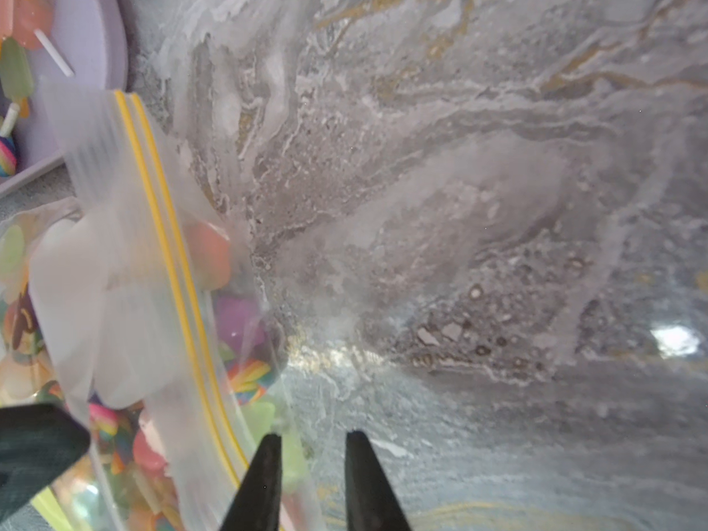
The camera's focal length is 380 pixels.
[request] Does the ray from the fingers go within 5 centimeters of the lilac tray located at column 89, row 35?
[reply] no
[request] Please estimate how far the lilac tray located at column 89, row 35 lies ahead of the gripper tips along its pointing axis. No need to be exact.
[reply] 10 centimeters
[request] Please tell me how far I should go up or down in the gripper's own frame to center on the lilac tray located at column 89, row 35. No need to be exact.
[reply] 9 centimeters up
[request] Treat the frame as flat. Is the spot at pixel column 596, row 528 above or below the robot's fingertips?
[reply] below
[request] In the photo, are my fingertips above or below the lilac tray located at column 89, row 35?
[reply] below
